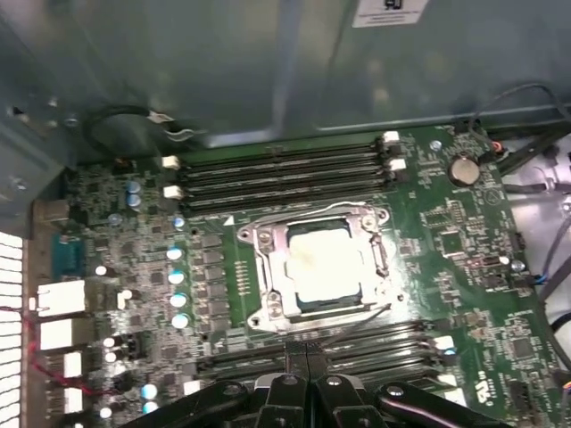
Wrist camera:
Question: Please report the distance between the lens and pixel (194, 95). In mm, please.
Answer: 191

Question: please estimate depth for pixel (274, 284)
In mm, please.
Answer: 221

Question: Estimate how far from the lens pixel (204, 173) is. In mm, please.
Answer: 239

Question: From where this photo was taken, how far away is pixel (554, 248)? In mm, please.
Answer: 206

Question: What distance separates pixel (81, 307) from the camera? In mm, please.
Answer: 187

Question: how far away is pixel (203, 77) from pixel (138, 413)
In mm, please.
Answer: 190

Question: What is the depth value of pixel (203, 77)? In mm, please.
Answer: 177

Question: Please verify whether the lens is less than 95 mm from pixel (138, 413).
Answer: no

